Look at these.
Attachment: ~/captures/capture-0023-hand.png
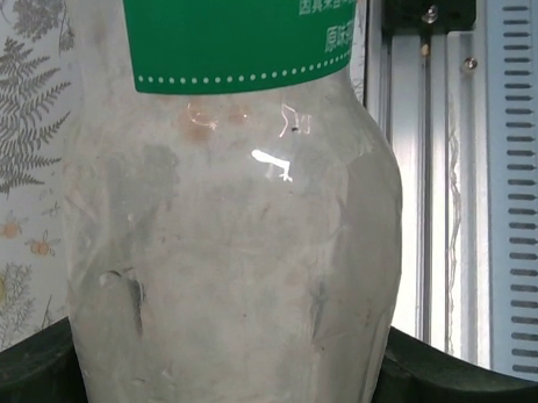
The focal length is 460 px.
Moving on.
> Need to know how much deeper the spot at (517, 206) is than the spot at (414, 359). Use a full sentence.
The distance from the camera to the spot at (517, 206) minus the distance to the spot at (414, 359) comes out to 264 millimeters.
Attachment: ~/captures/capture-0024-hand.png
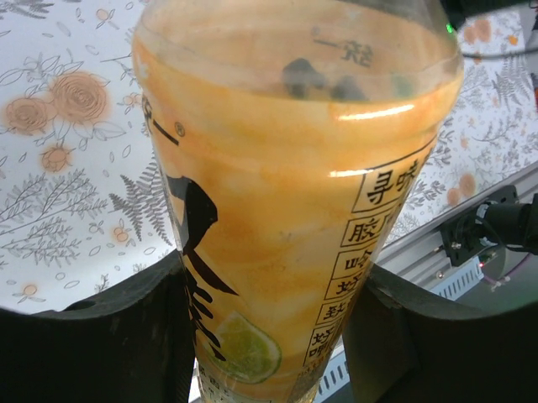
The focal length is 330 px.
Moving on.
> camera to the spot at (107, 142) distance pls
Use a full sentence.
Relative to the camera, the spot at (107, 142) sits at a depth of 288 millimeters.
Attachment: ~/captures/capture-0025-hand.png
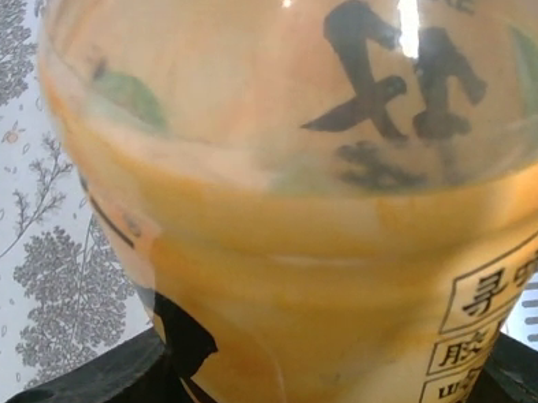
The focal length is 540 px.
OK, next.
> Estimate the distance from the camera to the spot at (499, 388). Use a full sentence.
Along the camera's viewing axis, the spot at (499, 388) is 77 millimeters out.
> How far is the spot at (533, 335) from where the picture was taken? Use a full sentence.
Measured from the camera, the spot at (533, 335) is 326 millimeters away.
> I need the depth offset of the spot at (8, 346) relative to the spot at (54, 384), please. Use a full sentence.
The distance from the camera to the spot at (8, 346) exceeds that to the spot at (54, 384) by 288 millimeters.
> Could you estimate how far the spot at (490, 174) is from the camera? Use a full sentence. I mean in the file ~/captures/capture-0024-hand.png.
Relative to the camera, the spot at (490, 174) sits at a depth of 543 millimeters.
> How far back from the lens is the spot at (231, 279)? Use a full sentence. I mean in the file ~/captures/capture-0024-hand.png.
Relative to the camera, the spot at (231, 279) sits at a depth of 74 millimeters.
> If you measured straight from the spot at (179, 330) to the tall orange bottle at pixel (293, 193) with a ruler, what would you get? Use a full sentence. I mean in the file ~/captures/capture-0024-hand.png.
The distance separating the spot at (179, 330) and the tall orange bottle at pixel (293, 193) is roughly 66 millimeters.
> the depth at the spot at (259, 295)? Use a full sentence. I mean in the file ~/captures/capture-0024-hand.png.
The spot at (259, 295) has a depth from the camera of 75 millimeters.
